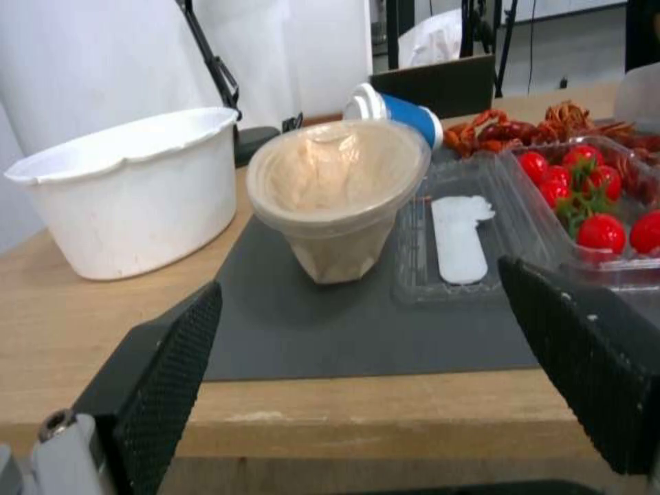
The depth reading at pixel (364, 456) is 18.0 centimeters.
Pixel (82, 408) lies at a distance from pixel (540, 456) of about 18.9 centimeters.
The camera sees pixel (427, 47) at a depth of 66.2 centimeters.
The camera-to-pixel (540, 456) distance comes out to 16.5 centimeters.
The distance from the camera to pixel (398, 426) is 17.3 centimeters.
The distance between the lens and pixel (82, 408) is 7.1 centimeters.
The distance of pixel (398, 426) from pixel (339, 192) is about 22.2 centimeters.
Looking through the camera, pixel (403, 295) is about 24.2 centimeters away.
